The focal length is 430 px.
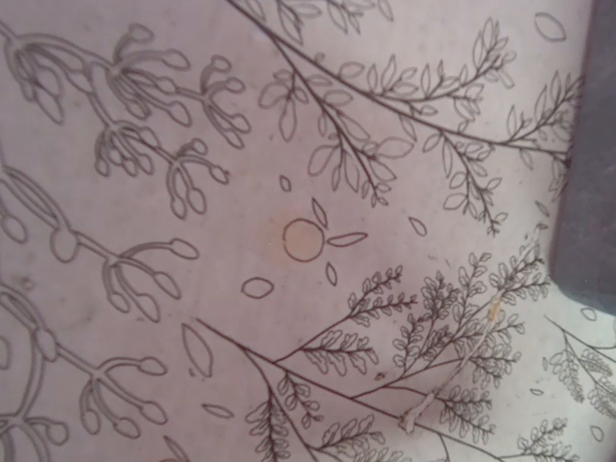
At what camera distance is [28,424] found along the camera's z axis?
0.093 m

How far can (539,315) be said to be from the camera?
4.31 inches

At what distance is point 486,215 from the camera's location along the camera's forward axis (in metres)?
0.106

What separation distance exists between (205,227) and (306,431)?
4.8cm

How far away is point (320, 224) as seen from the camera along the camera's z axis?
100 mm

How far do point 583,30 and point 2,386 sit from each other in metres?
0.151

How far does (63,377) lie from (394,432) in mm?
70

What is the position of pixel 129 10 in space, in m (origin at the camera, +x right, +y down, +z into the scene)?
(-0.030, -0.037, 0.095)

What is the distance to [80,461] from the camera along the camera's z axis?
9.4cm

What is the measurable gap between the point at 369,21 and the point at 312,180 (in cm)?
3.5

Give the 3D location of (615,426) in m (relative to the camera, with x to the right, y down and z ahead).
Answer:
(0.097, 0.058, 0.114)

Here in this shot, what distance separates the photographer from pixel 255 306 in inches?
3.88

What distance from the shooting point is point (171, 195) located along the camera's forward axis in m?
0.096

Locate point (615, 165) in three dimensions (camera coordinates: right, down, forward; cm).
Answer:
(7.4, -1.5, 9.3)

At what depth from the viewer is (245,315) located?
0.322 ft

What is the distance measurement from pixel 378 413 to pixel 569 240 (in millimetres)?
65

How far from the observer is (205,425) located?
9.7 cm
